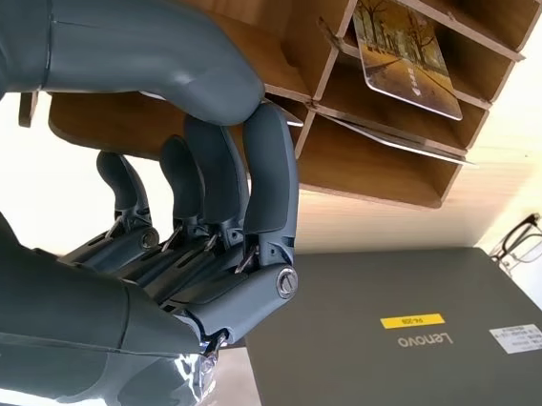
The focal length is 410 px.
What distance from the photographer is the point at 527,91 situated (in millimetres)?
380

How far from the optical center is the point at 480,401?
0.37m

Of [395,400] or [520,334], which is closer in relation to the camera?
[395,400]

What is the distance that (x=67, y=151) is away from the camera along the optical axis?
0.31 meters

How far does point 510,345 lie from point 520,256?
0.22 m

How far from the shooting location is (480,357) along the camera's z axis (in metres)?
0.42

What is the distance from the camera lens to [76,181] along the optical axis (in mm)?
336

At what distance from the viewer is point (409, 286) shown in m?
0.49

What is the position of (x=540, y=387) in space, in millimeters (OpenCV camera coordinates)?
(260, 179, 402)

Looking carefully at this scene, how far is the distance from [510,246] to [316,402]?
16.33 inches

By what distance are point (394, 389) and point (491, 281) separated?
0.788ft

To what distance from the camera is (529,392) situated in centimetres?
39.3

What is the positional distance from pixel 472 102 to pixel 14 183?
0.33 meters

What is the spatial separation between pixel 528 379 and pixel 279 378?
25.1cm

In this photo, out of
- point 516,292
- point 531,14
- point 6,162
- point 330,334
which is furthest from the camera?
point 516,292

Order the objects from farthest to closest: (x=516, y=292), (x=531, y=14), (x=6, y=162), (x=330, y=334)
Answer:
(x=516, y=292)
(x=330, y=334)
(x=6, y=162)
(x=531, y=14)

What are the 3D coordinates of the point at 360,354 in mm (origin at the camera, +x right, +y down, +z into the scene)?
(85, 144, 393)

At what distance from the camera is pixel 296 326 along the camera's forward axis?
406mm

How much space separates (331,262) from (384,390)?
0.17 meters

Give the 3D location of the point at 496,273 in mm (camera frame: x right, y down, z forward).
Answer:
(294, 92, 543)

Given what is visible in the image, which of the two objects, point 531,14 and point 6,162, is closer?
point 531,14

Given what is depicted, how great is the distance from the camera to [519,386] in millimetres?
396

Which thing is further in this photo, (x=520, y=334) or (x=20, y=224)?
(x=520, y=334)
